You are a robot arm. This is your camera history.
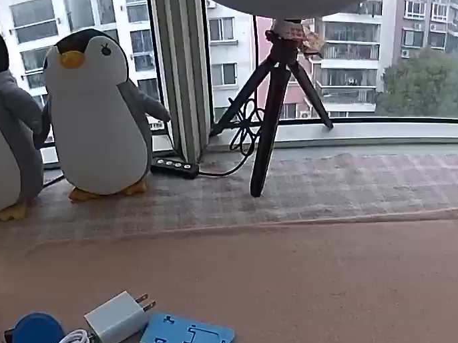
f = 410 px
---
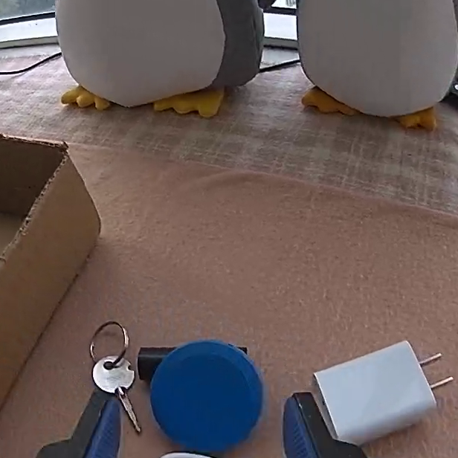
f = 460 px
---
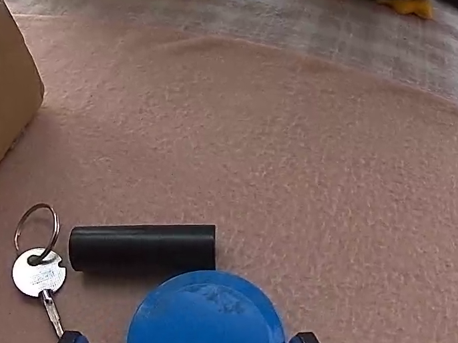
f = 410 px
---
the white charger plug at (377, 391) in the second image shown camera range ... 18.0 cm
